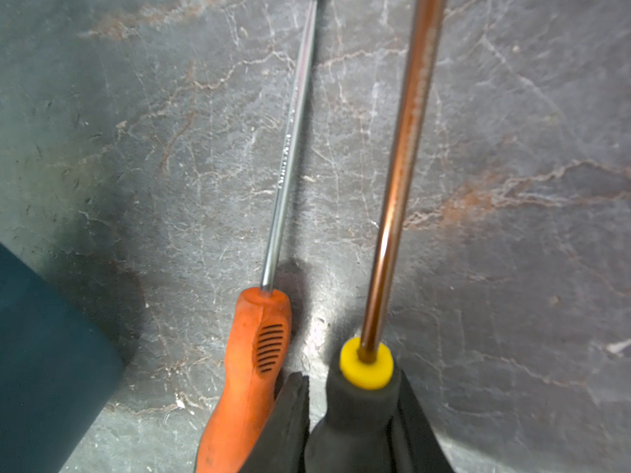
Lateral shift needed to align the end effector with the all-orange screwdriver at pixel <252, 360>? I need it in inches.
left by 1.2 inches
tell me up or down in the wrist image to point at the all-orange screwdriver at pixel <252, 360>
up
